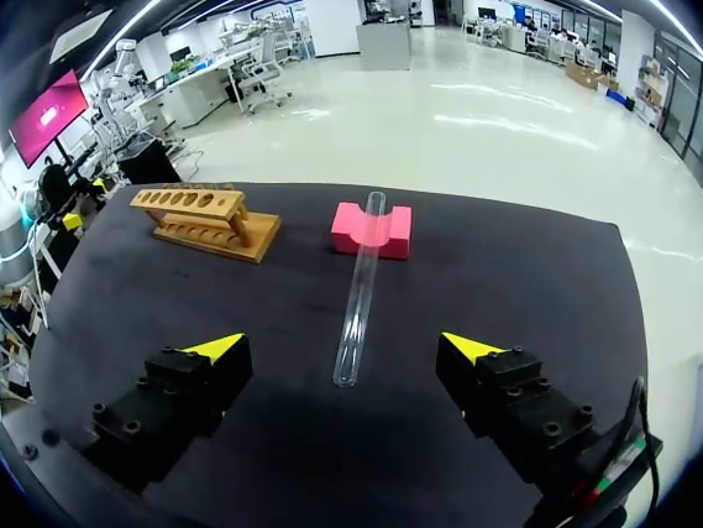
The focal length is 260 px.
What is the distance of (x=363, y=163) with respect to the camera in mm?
1670

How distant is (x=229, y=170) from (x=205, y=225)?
186.9cm

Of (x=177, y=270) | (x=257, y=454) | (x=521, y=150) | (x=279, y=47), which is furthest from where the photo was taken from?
(x=279, y=47)

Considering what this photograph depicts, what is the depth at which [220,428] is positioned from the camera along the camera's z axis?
0.637ft

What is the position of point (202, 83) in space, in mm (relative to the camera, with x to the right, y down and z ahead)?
(-2123, -2495, 2564)

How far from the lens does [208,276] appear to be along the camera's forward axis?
298mm

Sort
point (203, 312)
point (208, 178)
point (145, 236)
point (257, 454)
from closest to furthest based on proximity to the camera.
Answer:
1. point (257, 454)
2. point (203, 312)
3. point (145, 236)
4. point (208, 178)

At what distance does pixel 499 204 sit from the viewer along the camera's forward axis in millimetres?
299

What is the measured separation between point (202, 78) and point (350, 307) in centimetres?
405.1

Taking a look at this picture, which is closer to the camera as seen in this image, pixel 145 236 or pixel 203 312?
pixel 203 312

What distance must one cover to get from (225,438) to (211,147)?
2742 mm

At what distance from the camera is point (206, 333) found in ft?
0.835

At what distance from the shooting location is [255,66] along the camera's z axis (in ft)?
7.531

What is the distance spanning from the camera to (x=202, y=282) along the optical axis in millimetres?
295

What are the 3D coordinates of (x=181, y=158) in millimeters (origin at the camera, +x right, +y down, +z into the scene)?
(-1850, -1101, 2215)

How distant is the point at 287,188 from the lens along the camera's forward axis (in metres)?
0.372

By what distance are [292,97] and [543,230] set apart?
3229mm

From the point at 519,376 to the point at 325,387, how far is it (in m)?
0.182

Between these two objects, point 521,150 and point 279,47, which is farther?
point 279,47

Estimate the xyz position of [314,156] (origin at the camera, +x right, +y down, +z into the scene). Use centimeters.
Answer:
(-27.3, -78.5, 178.9)

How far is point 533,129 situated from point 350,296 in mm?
2600

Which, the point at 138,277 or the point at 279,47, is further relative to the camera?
the point at 279,47

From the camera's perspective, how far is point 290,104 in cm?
249.9
